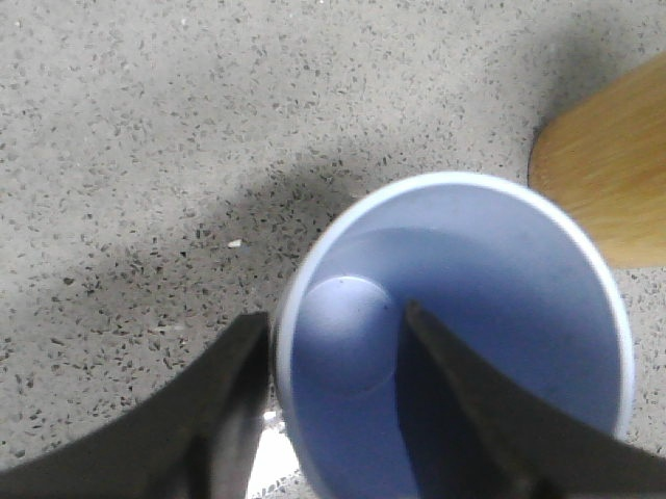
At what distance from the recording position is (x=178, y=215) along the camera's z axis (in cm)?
20.0

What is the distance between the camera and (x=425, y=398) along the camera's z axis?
0.323 feet

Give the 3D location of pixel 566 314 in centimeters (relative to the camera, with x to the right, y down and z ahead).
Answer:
(5.7, 2.1, 12.5)

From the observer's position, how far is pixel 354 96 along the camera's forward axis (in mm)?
225

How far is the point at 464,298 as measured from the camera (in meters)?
0.16

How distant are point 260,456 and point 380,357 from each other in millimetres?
58

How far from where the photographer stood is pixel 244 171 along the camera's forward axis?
209 mm

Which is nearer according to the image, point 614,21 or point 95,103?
point 95,103

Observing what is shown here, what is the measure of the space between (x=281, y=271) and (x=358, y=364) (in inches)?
1.88

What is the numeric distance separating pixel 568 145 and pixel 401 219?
0.11 meters

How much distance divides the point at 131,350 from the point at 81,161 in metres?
0.07

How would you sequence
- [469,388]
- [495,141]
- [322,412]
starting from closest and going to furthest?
1. [469,388]
2. [322,412]
3. [495,141]

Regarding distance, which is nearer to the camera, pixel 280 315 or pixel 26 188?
pixel 280 315

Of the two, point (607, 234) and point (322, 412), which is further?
point (607, 234)

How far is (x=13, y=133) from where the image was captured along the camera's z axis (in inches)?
7.59

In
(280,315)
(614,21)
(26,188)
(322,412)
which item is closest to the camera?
(280,315)

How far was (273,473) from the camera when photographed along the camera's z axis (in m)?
0.19

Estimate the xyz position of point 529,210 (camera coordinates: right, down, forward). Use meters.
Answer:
(0.044, -0.004, 0.116)

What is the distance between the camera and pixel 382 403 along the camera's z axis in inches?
7.40

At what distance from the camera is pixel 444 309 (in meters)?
0.17

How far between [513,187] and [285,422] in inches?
2.70

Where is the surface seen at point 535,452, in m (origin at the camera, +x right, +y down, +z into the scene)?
(0.025, 0.029, 0.065)

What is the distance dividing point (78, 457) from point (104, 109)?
0.548 ft
